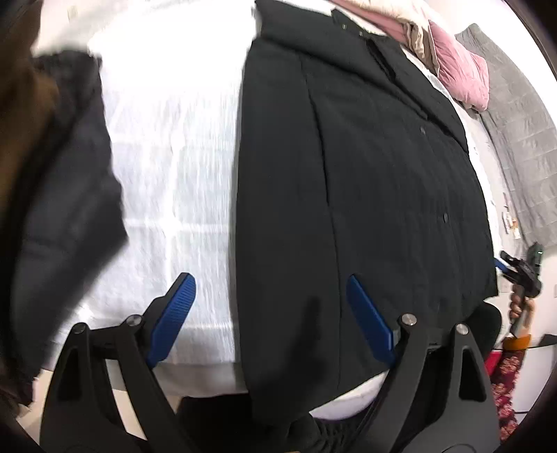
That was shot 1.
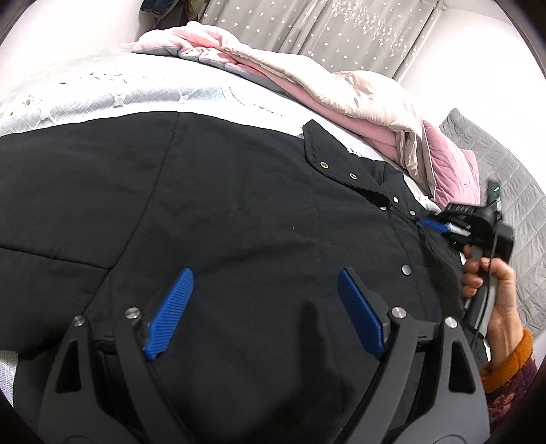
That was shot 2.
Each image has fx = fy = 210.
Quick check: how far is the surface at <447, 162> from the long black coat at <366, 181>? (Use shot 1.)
around 27.3 centimetres
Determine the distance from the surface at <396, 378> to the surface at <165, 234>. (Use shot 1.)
around 13.9 centimetres
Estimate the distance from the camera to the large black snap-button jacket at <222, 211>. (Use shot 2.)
around 14.1 centimetres
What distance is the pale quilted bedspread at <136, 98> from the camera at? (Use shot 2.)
around 20.4 centimetres
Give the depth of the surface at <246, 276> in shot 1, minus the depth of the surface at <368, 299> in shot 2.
5.5 centimetres
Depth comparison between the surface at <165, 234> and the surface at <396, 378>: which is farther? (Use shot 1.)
the surface at <165, 234>
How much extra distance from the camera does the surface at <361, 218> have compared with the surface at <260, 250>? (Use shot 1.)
around 3.3 centimetres
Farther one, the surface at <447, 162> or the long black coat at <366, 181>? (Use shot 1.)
the surface at <447, 162>
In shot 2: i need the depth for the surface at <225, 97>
around 31.6 centimetres
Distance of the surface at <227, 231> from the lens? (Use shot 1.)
around 14.1 centimetres
